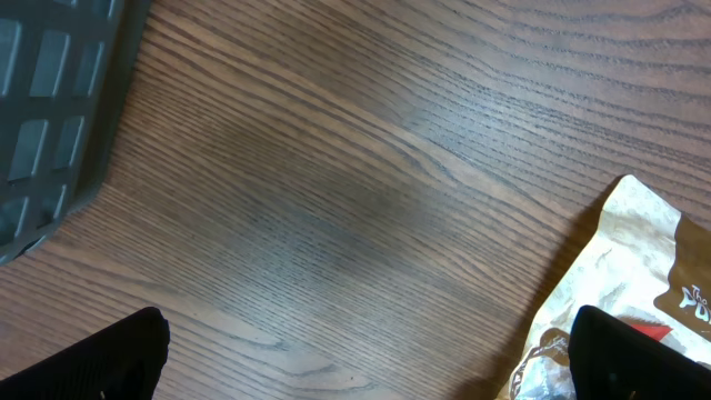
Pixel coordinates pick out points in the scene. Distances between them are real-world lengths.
Measured point to point, point column 389, row 269 and point column 161, row 109 are 16.5 cm apart.
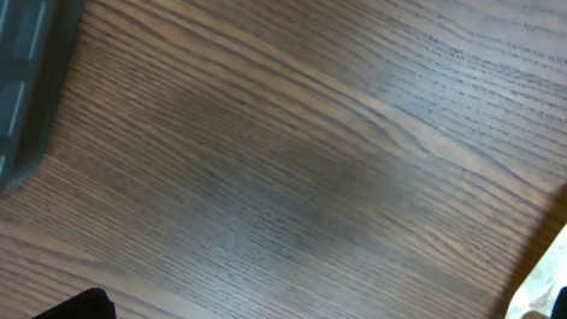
Measured point to point, point column 69, row 59 and point column 89, row 264 are 12.1 cm apart.
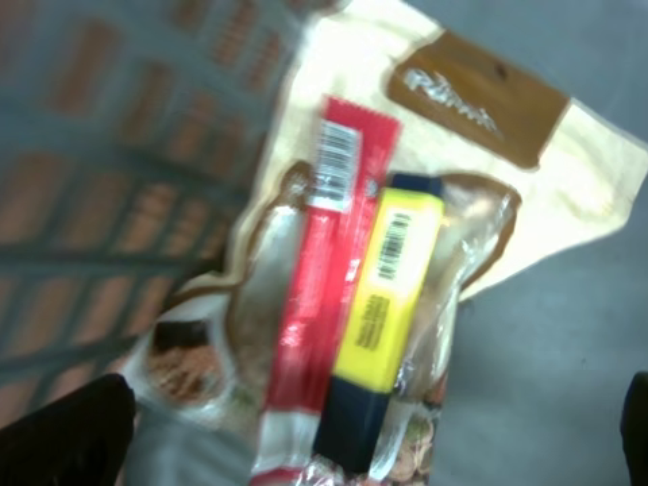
Measured point to point, point column 613, row 165 and point column 227, row 404 are 19.9 cm apart.
